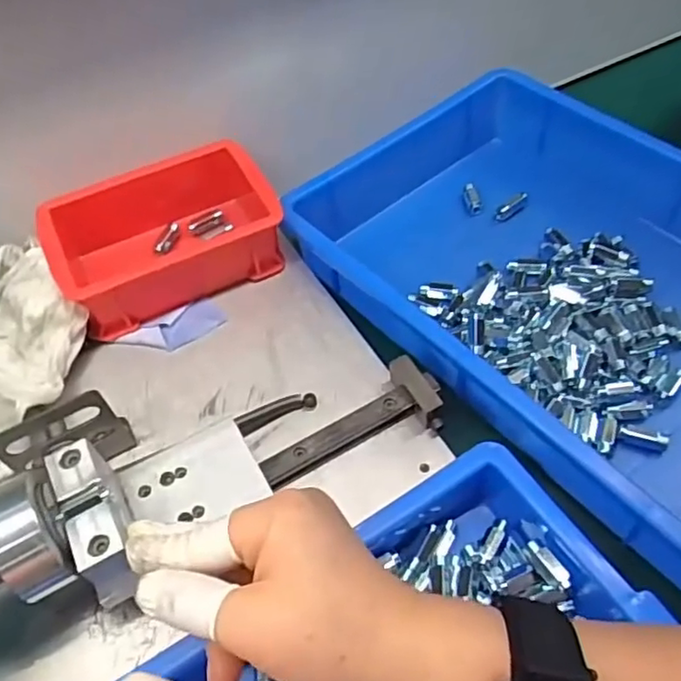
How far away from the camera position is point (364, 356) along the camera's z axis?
411 millimetres

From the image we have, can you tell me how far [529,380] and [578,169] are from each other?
21.2 cm

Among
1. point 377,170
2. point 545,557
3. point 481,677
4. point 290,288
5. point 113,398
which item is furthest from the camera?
point 377,170

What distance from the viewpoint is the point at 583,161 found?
1.648 ft

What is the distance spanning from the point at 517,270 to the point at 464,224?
6.8 centimetres

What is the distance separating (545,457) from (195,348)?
231 millimetres

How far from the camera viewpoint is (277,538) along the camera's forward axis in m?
0.241

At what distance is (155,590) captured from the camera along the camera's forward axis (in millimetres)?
245

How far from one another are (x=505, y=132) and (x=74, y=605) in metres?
0.468

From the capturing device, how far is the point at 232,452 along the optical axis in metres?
0.336

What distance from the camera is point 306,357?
0.414 metres

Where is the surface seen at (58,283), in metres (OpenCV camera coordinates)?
(-0.175, -0.036, 0.393)

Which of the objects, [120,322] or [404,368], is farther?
[120,322]

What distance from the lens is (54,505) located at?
11.07 inches

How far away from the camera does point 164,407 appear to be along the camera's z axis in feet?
1.308

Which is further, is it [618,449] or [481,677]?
[618,449]

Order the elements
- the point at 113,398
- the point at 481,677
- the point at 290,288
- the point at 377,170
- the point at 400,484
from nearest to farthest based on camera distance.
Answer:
the point at 481,677
the point at 400,484
the point at 113,398
the point at 290,288
the point at 377,170

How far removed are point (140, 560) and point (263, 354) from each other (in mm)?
180

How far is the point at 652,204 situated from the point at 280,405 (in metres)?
0.317

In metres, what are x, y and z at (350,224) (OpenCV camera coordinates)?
(0.008, -0.092, 0.504)

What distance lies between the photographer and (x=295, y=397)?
0.387 metres

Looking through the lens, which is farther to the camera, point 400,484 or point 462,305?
point 462,305

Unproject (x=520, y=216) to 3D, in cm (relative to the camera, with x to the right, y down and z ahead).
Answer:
(14.3, -9.9, 50.1)
